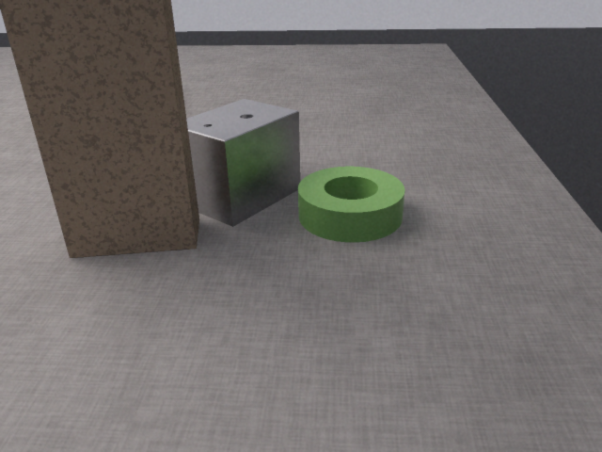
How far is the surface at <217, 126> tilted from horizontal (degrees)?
0
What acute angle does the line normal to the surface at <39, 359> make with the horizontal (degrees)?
90
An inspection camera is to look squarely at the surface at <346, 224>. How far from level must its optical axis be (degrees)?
0
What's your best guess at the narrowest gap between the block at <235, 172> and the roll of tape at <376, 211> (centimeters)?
1.7
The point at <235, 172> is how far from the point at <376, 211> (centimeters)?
8.3
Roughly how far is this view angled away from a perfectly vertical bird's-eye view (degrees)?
60
